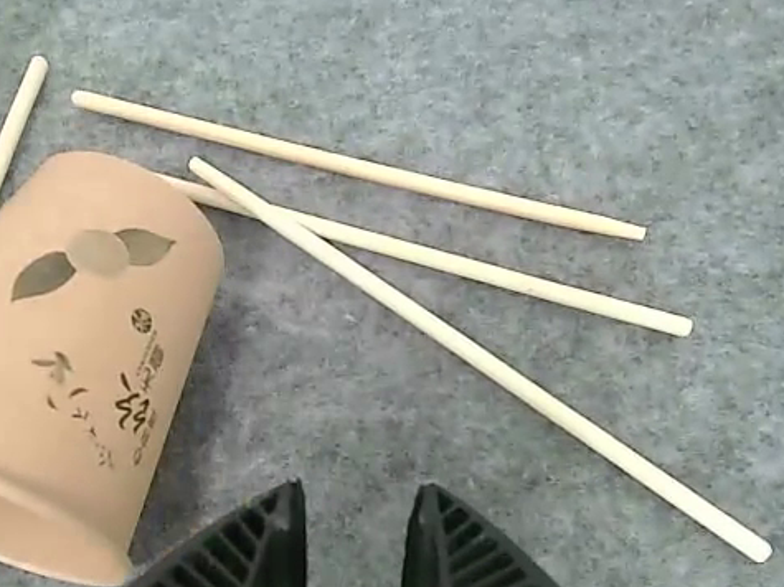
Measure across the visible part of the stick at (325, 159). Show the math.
Physical span ≈ 18.9 cm
Opposite edges: (71, 98), (644, 236)
Span in the image = √((644 − 71)² + (236 − 98)²) = 589 px
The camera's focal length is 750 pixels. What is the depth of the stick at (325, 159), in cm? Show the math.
Depth = focal length × physical span ÷ span in the image = 750 × 18.9 ÷ 589 = 24.1 cm
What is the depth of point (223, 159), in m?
0.245
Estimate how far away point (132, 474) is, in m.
0.158
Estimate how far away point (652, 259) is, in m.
0.221
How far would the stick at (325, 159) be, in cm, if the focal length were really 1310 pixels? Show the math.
Depth = focal length × physical span ÷ span in the image = 1310 × 18.9 ÷ 589 = 42.0 cm
